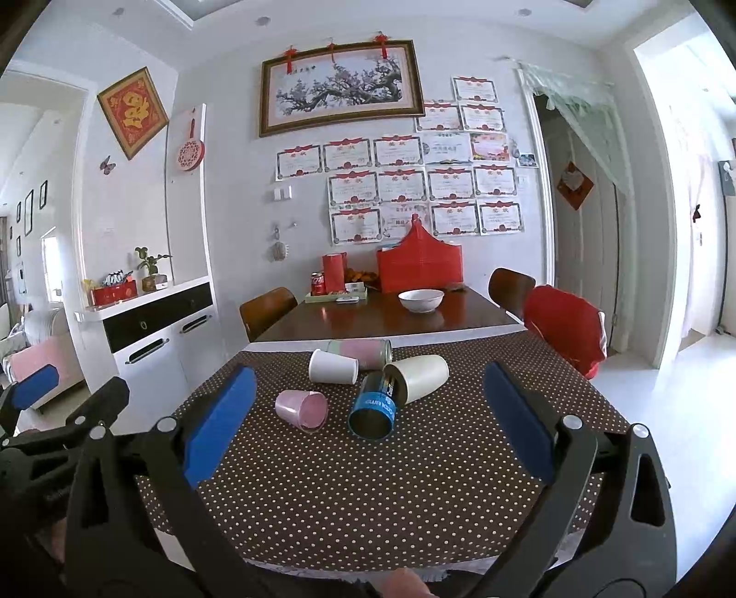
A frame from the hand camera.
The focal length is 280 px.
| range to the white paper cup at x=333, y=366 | 552 millimetres |
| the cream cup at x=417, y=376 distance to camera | 461 millimetres |
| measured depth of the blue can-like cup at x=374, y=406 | 379 millimetres |
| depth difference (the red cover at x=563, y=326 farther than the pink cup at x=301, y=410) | 298 millimetres |
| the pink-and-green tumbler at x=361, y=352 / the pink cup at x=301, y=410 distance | 226 millimetres |
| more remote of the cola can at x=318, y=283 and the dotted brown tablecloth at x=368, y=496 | the cola can |
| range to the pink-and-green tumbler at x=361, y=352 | 601 millimetres |
